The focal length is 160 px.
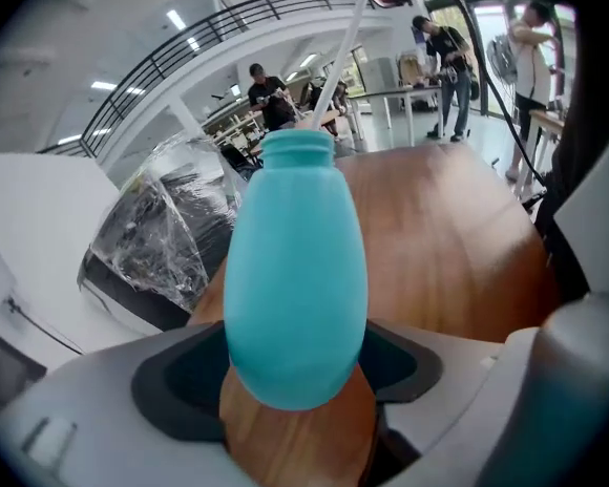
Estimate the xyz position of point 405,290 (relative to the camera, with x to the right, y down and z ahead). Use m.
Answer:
(0.119, 0.054, 0.166)

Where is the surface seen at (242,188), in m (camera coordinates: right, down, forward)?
(-0.266, -0.238, 0.631)

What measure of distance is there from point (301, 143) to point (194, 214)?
48.0 cm

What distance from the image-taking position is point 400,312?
153 mm

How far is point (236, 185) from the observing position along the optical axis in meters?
0.58

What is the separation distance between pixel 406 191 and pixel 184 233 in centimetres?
48.4

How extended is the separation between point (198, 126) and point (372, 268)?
3844 millimetres

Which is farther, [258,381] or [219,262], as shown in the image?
[219,262]

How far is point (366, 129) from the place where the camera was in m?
2.77

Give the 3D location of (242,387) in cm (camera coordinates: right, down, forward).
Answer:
(-7.8, 18.7, 15.2)

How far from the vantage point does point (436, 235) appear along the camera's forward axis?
0.620 feet

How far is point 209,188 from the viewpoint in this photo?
0.43 metres

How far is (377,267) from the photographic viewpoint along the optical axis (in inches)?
7.83

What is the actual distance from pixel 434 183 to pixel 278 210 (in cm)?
34.1

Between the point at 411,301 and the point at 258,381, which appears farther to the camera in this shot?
the point at 411,301

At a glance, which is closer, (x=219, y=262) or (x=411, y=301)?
(x=411, y=301)

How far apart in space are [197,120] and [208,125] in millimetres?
380

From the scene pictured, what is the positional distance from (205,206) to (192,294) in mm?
305

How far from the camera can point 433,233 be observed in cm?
19.3

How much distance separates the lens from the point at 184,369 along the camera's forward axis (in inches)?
1.46

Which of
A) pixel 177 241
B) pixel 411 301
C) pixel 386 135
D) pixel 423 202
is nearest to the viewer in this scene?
pixel 411 301

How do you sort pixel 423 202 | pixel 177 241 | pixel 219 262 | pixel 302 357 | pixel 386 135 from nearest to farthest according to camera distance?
pixel 302 357 → pixel 423 202 → pixel 177 241 → pixel 219 262 → pixel 386 135

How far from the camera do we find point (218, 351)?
5.8cm
